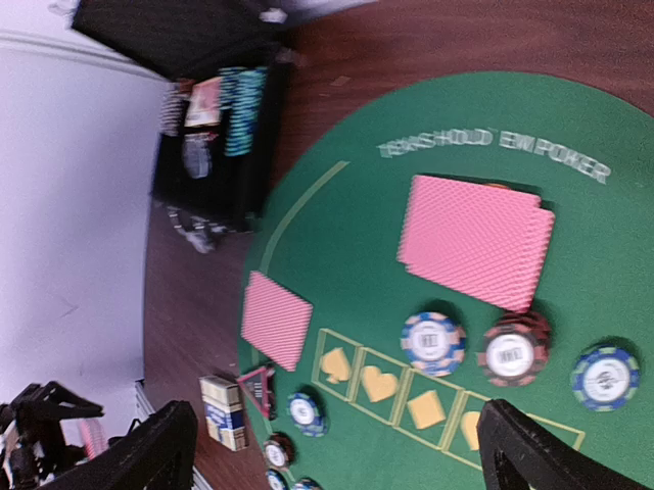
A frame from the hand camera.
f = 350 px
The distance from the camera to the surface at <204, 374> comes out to 45.8 cm.
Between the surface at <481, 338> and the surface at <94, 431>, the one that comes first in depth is the surface at <481, 338>.
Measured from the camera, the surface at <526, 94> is 18.6 cm away.
